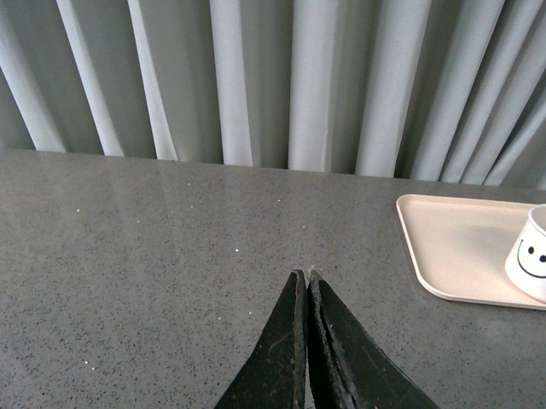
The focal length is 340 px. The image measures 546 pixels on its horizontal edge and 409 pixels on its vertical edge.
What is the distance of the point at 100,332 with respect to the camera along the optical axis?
1.124ft

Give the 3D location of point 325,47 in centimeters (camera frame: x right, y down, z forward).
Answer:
(8.0, -24.5, 51.1)

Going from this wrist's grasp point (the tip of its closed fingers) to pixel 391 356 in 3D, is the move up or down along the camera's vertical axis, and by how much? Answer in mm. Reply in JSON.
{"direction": "down", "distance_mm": 121}

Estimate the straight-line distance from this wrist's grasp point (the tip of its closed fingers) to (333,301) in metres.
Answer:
0.02

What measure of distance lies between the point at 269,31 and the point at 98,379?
1.697 ft

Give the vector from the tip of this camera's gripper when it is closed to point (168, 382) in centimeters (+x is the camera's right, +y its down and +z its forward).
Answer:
(-10.1, 13.2, 19.8)

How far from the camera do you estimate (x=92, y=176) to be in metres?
0.63

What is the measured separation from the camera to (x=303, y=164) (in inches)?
25.60

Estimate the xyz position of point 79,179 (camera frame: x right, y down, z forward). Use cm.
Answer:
(-35.2, -5.5, 61.8)

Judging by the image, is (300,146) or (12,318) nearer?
(12,318)

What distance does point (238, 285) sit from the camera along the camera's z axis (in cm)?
40.0

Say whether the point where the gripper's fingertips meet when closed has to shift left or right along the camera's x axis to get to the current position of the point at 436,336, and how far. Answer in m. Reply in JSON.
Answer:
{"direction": "right", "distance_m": 0.159}

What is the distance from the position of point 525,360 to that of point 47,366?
455mm

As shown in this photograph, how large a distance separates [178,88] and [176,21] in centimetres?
10.4

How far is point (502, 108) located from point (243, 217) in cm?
43.8

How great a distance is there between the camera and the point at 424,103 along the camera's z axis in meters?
0.58

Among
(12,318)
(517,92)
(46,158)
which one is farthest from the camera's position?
(46,158)

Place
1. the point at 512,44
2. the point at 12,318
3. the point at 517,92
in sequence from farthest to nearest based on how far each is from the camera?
the point at 517,92, the point at 512,44, the point at 12,318

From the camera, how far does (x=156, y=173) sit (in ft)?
2.10

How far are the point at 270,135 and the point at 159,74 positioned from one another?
0.22 metres

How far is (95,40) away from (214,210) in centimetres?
34.6

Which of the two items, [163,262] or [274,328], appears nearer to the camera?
[274,328]

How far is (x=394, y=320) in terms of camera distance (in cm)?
36.2

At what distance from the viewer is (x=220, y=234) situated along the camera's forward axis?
48.3cm

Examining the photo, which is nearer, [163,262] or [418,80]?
[163,262]

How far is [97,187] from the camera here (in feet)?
1.95

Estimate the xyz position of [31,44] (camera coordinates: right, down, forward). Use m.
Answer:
(-0.422, -0.290, 0.593)
